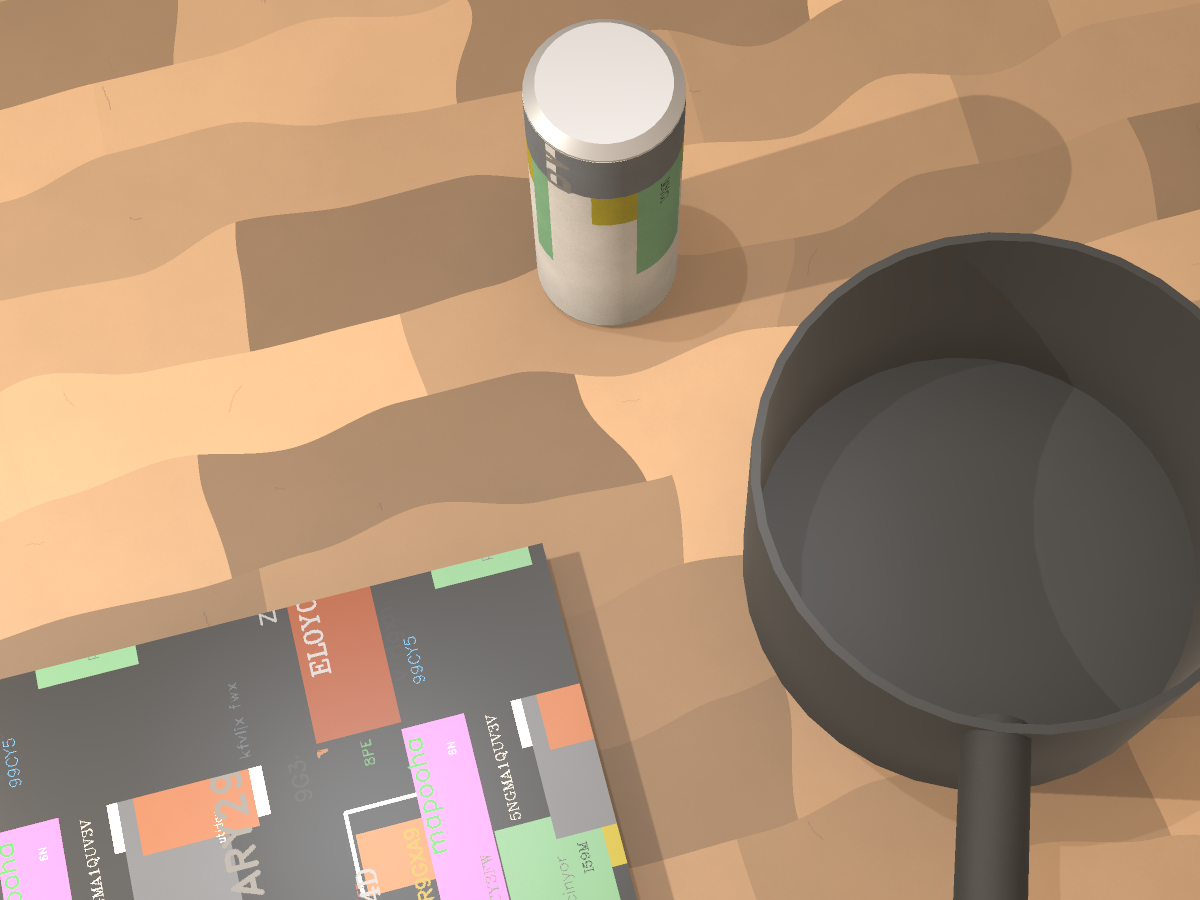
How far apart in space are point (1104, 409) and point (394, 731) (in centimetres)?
28.4

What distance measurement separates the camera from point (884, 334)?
2.402 feet

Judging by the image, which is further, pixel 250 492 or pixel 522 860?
pixel 250 492

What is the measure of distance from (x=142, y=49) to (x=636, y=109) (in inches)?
10.27

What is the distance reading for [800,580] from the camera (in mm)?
735

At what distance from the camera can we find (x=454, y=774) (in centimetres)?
70.1

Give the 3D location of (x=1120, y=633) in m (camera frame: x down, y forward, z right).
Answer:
(0.065, 0.727, 0.184)

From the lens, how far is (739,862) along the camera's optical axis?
703mm

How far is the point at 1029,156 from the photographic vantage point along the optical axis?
31.51 inches

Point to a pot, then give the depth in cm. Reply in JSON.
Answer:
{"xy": [982, 521], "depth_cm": 74.2}

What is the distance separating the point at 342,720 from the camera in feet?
2.322

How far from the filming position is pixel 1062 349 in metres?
0.742

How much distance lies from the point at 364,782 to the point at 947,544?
0.223 meters

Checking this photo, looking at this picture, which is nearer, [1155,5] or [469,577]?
[469,577]

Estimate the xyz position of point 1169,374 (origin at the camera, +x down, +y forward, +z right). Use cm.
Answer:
(-2.6, 70.7, 19.6)

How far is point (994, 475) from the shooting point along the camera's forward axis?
2.456 feet

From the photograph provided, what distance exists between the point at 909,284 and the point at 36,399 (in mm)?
325

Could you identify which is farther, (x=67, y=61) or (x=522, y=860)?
(x=67, y=61)
